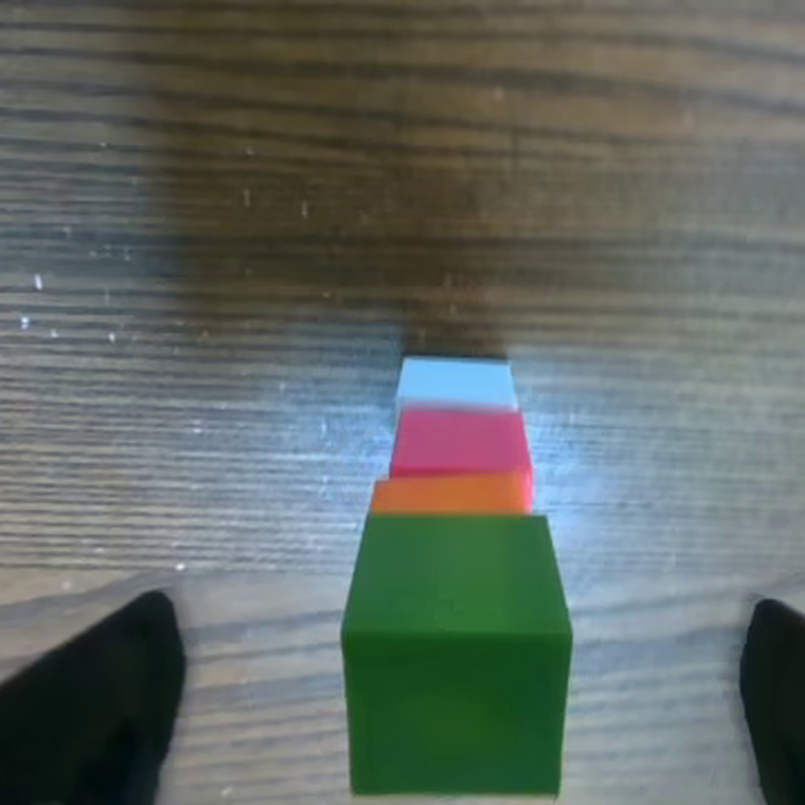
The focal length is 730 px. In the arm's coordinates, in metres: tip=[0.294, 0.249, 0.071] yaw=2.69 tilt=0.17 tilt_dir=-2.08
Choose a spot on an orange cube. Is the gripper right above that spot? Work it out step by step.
Orange cube: at (461, 493)
Spot straight below the gripper: (459, 635)
Gap right in the image ~ 0.001 m
Gap up in the image ~ 0.009 m
Image right, in the arm's axes = (cos(yaw), sin(yaw)) = (cos(2.69), sin(2.69)) = (-0.900, 0.436)
Image up, in the arm's axes = (-sin(yaw), cos(yaw)) = (-0.436, -0.900)
Move = gap right * image right + gap up * image up = 0.001 * (-0.900, 0.436) + 0.009 * (-0.436, -0.900) = (-0.005, -0.008) m
Goal = tip + move = (0.294, 0.249) + (-0.005, -0.008) = (0.289, 0.241) m
Length of the move = sqrt((-0.005)**2 + (-0.008)**2) = 0.009 m
Lined up (within 0.02 m)? 0.009 < 0.02, so yes
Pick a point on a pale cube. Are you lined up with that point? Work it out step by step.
Pale cube: at (459, 385)
Spot straight below the gripper: (459, 635)
Gap right in the image ~ 0.000 m
Gap up in the image ~ 0.013 m
Image right, in the arm's axes = (cos(yaw), sin(yaw)) = (cos(2.69), sin(2.69)) = (-0.900, 0.436)
Image up, in the arm's axes = (-sin(yaw), cos(yaw)) = (-0.436, -0.900)
Move = gap right * image right + gap up * image up = 0.000 * (-0.900, 0.436) + 0.013 * (-0.436, -0.900) = (-0.006, -0.012) m
Goal = tip + move = (0.294, 0.249) + (-0.006, -0.012) = (0.288, 0.237) m
Length of the move = sqrt((-0.006)**2 + (-0.012)**2) = 0.013 m
Lined up (within 0.02 m)? 0.013 < 0.02, so yes
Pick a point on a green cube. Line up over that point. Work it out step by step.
Green cube: at (459, 649)
Spot straight below the gripper: (459, 635)
Gap right in the image ~ 0.001 m
Gap up in the image ~ 0.008 m
Image right, in the arm's axes = (cos(yaw), sin(yaw)) = (cos(2.69), sin(2.69)) = (-0.900, 0.436)
Image up, in the arm's axes = (-sin(yaw), cos(yaw)) = (-0.436, -0.900)
Move = gap right * image right + gap up * image up = 0.001 * (-0.900, 0.436) + 0.008 * (-0.436, -0.900) = (-0.004, -0.007) m
Goal = tip + move = (0.294, 0.249) + (-0.004, -0.007) = (0.290, 0.242) m
Length of the move = sqrt((-0.004)**2 + (-0.007)**2) = 0.008 m
Lined up to begin with (within 0.02 m)? 0.008 < 0.02, so yes
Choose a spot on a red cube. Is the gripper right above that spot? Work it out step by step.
Red cube: at (461, 439)
Spot straight below the gripper: (459, 635)
Gap right in the image ~ 0.001 m
Gap up in the image ~ 0.010 m
Image right, in the arm's axes = (cos(yaw), sin(yaw)) = (cos(2.69), sin(2.69)) = (-0.900, 0.436)
Image up, in the arm's axes = (-sin(yaw), cos(yaw)) = (-0.436, -0.900)
Move = gap right * image right + gap up * image up = 0.001 * (-0.900, 0.436) + 0.010 * (-0.436, -0.900) = (-0.005, -0.009) m
Goal = tip + move = (0.294, 0.249) + (-0.005, -0.009) = (0.289, 0.240) m
Length of the move = sqrt((-0.005)**2 + (-0.009)**2) = 0.010 m
Lined up (within 0.02 m)? 0.010 < 0.02, so yes
